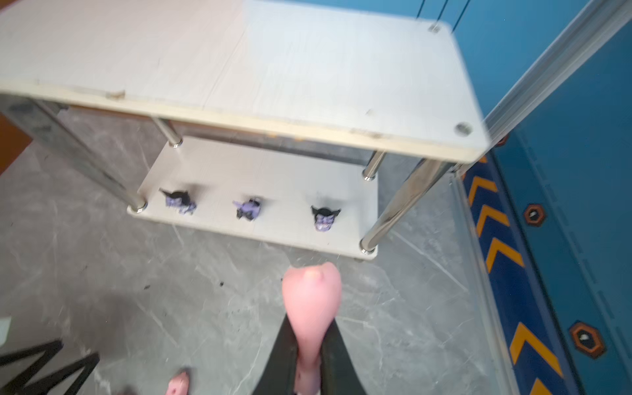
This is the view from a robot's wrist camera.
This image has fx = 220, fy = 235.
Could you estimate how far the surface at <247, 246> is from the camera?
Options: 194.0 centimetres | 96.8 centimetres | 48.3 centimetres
48.3 centimetres
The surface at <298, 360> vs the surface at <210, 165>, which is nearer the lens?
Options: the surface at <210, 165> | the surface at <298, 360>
the surface at <298, 360>
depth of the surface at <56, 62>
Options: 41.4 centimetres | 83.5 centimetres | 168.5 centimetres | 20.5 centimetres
20.5 centimetres
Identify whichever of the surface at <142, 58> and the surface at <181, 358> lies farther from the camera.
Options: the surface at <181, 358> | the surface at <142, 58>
the surface at <181, 358>
